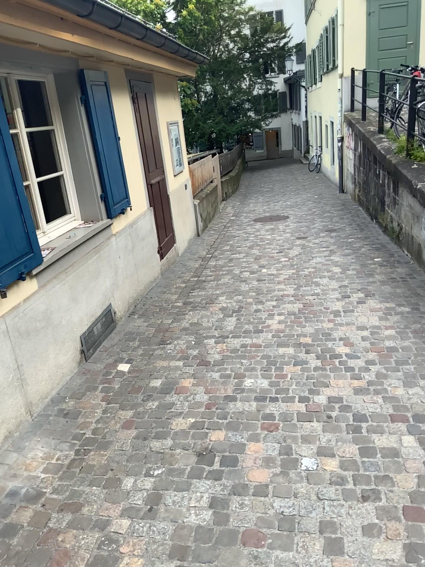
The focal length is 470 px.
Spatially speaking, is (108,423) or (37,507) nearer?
(37,507)

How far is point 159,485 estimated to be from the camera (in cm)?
226

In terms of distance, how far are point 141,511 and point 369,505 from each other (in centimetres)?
100

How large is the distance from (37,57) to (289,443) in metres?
3.27

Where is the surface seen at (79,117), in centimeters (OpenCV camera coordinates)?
(-111, -134, 395)

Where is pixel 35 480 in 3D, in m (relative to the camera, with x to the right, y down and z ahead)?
(-0.89, 1.02, 2.37)

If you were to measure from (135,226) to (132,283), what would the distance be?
634 mm

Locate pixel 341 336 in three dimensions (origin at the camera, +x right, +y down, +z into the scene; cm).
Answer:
(101, 46, 367)

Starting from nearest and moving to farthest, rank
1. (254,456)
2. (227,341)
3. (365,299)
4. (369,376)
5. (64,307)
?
(254,456) < (369,376) < (64,307) < (227,341) < (365,299)

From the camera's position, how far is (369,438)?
95.4 inches

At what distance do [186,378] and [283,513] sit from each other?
55.0 inches

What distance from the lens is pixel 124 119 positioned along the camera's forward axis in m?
4.92

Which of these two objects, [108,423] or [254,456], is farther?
[108,423]

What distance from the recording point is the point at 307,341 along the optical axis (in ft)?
12.0

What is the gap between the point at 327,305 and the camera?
14.2ft

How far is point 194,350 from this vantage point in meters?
3.73

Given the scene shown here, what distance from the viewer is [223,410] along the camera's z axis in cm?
284

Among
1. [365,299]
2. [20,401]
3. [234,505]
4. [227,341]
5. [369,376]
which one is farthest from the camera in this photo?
[365,299]

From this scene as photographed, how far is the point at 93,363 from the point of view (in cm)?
363

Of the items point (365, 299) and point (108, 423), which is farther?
point (365, 299)

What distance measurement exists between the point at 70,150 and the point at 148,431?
2.49 metres

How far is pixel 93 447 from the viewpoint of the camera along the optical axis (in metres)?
2.60

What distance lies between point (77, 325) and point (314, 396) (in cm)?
181
